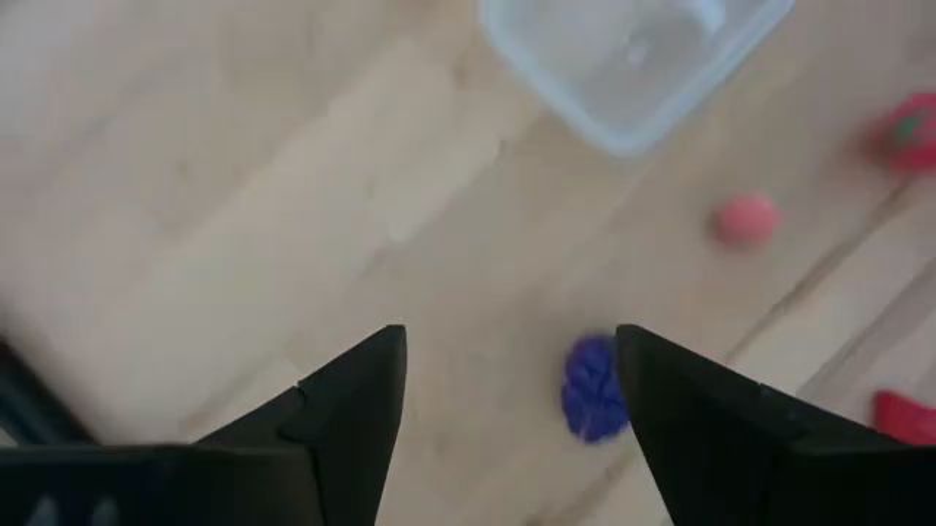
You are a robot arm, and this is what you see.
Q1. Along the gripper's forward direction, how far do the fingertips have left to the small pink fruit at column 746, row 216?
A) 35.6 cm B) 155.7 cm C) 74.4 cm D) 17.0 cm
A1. D

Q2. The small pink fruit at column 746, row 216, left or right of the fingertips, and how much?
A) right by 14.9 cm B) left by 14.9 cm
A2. A

